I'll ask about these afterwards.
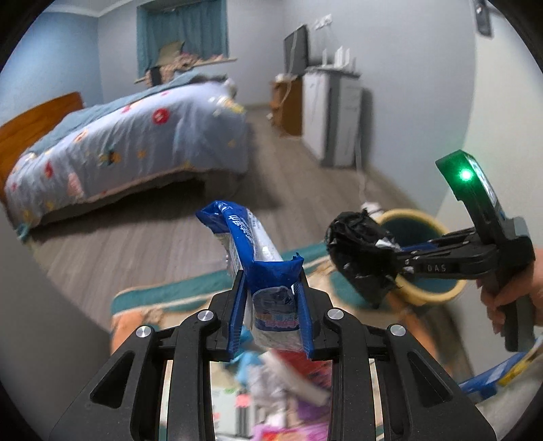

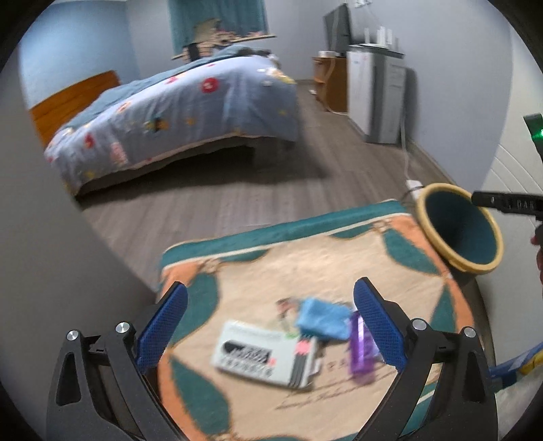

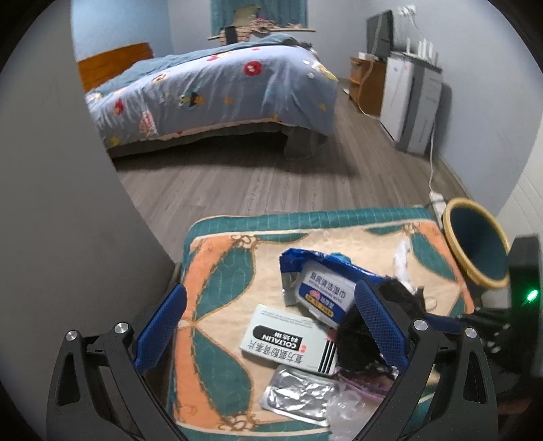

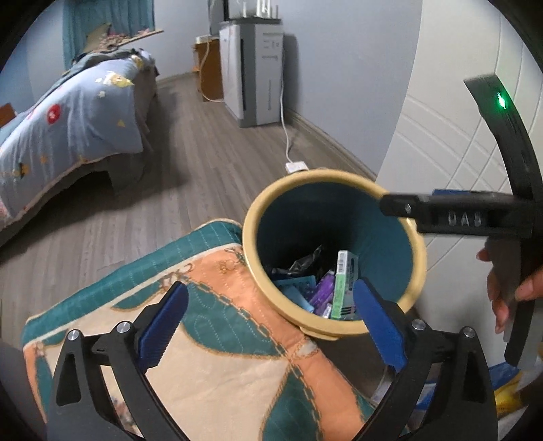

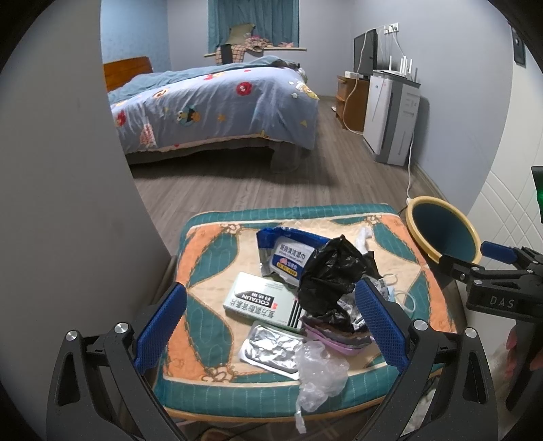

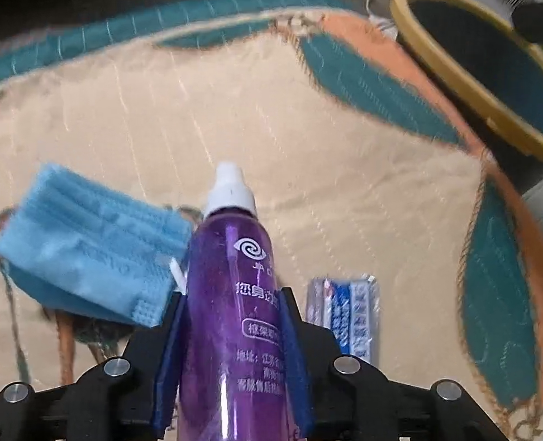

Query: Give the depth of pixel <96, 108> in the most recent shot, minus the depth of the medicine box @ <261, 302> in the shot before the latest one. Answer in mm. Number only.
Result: -134
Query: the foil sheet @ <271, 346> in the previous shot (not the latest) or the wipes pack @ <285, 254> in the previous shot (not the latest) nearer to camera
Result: foil sheet
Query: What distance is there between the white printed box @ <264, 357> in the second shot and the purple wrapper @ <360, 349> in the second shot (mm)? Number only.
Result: 122
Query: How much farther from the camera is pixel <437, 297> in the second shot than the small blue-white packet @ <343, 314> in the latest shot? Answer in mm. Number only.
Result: 108
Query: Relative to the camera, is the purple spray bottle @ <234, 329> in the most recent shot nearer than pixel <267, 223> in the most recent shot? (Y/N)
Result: Y
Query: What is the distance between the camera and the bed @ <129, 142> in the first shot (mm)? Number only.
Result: 700
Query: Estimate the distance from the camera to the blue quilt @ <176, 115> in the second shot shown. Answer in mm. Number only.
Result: 768
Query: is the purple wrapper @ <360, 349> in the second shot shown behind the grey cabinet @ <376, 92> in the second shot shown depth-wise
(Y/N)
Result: N
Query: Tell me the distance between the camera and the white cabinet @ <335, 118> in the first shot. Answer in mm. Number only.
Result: 1018
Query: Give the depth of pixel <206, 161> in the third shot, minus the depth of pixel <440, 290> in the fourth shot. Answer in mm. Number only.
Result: 667
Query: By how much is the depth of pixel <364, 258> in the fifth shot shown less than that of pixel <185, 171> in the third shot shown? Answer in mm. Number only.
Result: 695
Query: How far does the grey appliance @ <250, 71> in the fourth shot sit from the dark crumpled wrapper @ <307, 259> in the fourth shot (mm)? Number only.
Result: 878
